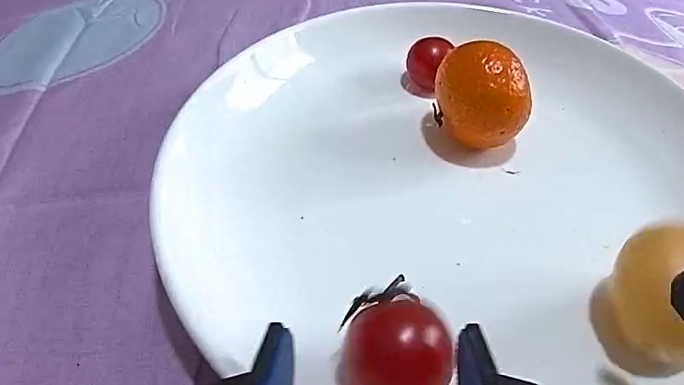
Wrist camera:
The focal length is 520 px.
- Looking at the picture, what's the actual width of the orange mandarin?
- Approximately 4cm
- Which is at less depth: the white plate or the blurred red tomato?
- The blurred red tomato
